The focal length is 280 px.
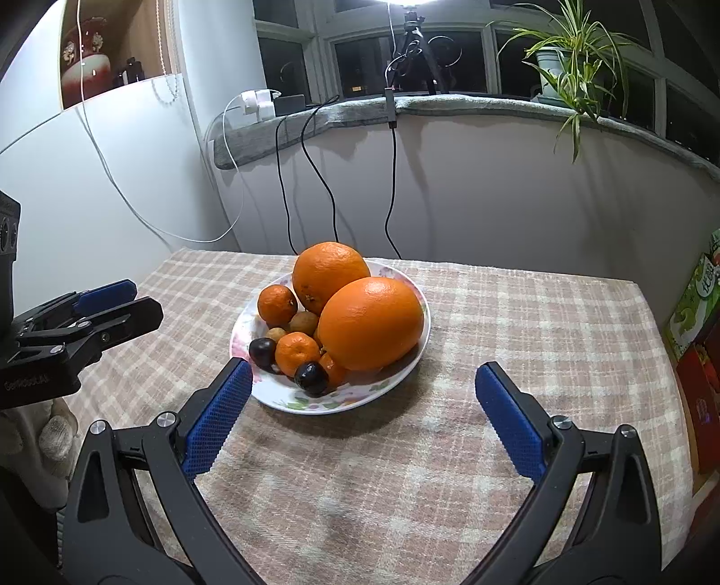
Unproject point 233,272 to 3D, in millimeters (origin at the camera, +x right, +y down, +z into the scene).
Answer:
(-191, -18, 381)

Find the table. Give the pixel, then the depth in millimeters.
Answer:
(517, 324), 236 millimeters

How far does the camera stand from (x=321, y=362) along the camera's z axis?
210mm

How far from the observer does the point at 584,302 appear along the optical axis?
0.236 metres

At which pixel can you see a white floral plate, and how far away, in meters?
(396, 378), 0.181 meters

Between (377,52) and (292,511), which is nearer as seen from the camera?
(292,511)

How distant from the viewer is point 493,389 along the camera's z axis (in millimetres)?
92

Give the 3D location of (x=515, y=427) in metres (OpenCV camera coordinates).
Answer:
(0.050, 0.047, 0.072)

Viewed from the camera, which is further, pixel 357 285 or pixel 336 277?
pixel 336 277

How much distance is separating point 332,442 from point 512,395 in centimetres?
14.5

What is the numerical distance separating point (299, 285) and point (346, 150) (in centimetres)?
31.4

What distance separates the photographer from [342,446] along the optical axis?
0.175 m

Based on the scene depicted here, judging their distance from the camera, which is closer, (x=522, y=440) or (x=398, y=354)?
(x=522, y=440)

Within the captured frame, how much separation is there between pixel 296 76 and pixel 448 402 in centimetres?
127.5

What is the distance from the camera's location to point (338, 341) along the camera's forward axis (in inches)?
7.13

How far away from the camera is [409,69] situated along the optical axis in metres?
0.382

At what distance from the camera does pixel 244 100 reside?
1.370ft

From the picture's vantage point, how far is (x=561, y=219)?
0.387 meters

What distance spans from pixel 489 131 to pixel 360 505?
47.7 cm
